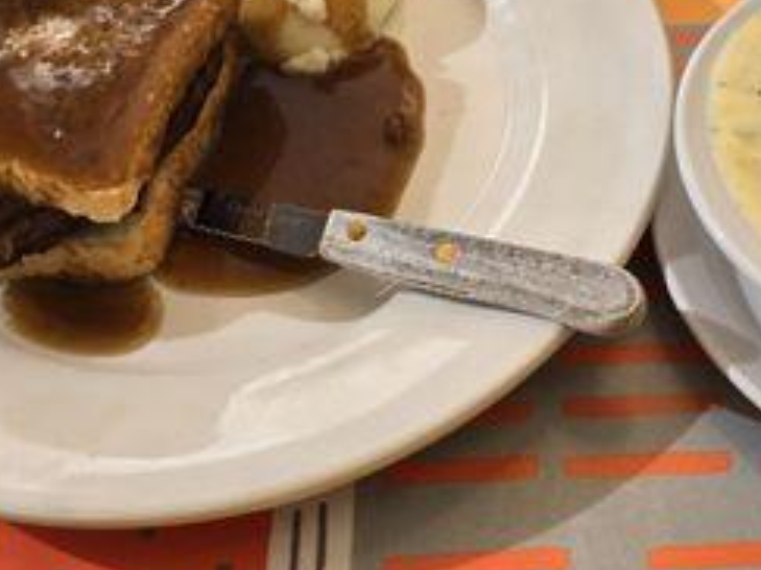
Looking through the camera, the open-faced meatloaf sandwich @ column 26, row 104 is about 427mm away.
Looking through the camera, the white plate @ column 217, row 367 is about 405mm away.
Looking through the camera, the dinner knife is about 404mm away.
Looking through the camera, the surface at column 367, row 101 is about 492mm away.
